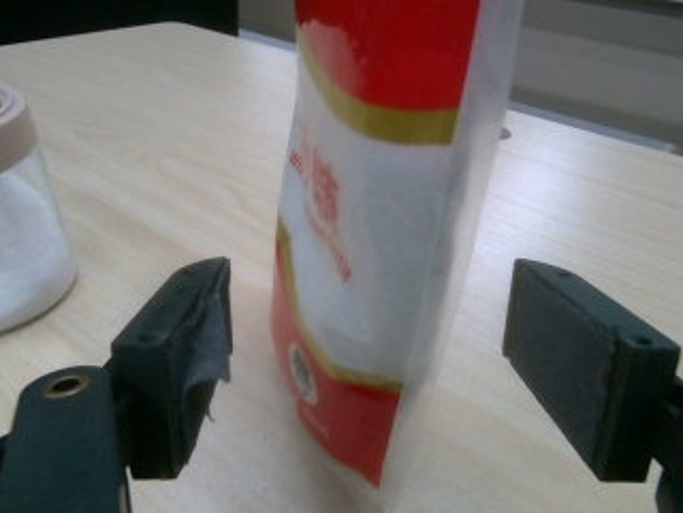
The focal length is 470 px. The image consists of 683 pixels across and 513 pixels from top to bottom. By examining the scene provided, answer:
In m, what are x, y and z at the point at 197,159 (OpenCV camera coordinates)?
(-0.113, -0.076, 0.359)

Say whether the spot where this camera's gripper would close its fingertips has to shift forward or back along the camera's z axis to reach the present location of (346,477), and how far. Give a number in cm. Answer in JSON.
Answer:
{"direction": "forward", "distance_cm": 5.7}

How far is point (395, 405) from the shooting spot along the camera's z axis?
12.7 centimetres

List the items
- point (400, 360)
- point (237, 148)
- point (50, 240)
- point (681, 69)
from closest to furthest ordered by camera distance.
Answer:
1. point (400, 360)
2. point (50, 240)
3. point (237, 148)
4. point (681, 69)

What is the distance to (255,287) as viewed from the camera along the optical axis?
24.7 centimetres

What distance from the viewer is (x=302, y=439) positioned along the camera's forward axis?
0.589ft

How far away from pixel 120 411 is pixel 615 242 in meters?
0.33

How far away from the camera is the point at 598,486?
0.18 metres

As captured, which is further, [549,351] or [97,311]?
[97,311]

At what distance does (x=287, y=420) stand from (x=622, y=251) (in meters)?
0.24

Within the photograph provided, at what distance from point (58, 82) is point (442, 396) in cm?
49.8

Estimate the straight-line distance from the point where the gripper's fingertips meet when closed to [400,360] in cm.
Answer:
2.2

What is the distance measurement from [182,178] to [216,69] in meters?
0.26

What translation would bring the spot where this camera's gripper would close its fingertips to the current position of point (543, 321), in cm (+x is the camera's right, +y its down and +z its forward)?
(3.4, 0.6, -2.2)

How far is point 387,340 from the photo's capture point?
11.4 centimetres

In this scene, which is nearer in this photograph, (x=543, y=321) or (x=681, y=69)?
(x=543, y=321)

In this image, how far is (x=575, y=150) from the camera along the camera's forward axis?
42.9 cm

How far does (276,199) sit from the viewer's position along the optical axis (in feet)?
1.04

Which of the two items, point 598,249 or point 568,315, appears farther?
point 598,249

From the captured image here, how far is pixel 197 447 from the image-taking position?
173mm

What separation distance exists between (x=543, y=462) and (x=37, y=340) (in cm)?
22.2

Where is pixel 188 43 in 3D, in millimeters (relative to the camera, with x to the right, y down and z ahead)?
(-208, -288, 620)

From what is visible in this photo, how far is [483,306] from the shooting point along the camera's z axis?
0.822 feet

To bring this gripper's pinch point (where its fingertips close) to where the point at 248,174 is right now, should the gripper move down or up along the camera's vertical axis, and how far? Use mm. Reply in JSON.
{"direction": "up", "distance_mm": 68}

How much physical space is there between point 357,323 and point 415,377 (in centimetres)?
2.1

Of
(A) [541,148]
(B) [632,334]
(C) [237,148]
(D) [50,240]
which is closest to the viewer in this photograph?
(B) [632,334]

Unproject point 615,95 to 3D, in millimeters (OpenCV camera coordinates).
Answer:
(817, -481, 1404)
